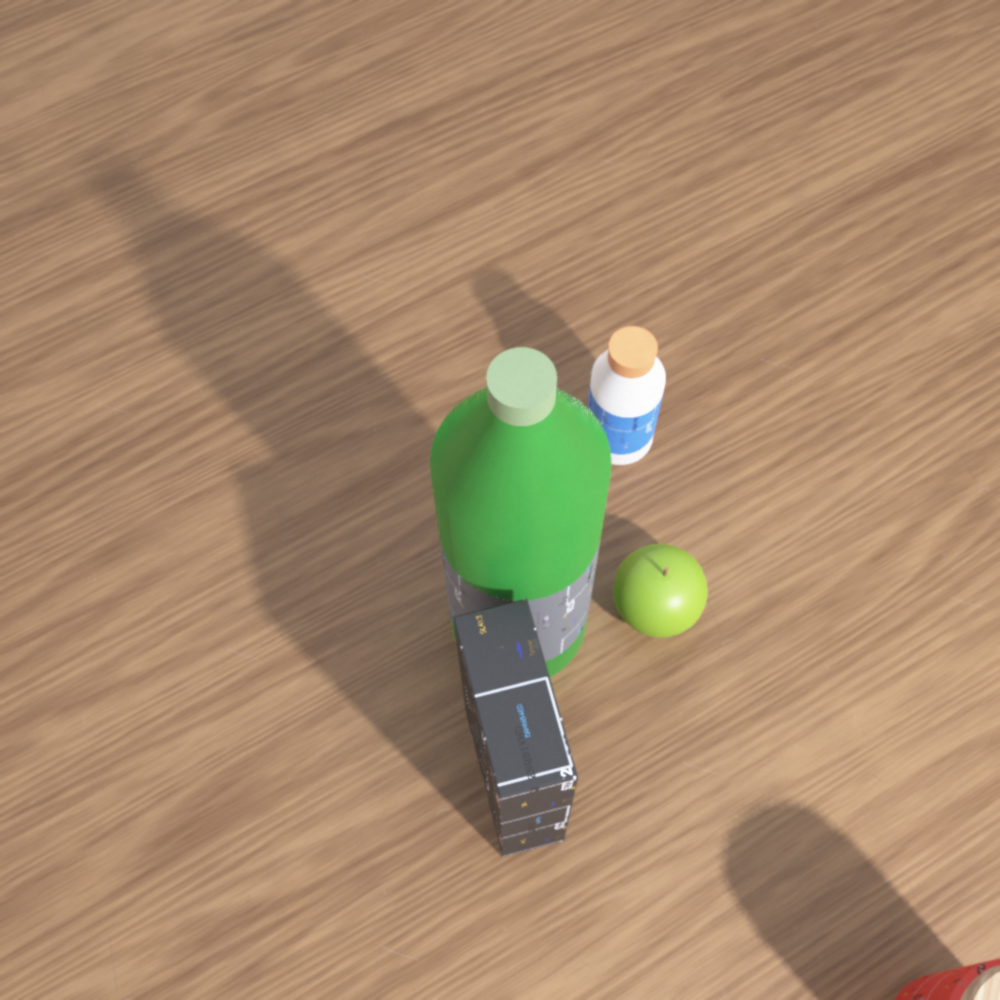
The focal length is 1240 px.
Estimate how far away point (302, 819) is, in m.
0.756
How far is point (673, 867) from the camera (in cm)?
74.2
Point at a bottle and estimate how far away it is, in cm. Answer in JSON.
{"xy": [522, 500], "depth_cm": 56.4}
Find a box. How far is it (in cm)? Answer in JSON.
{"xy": [515, 726], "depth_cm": 59.6}
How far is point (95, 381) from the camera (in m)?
0.887
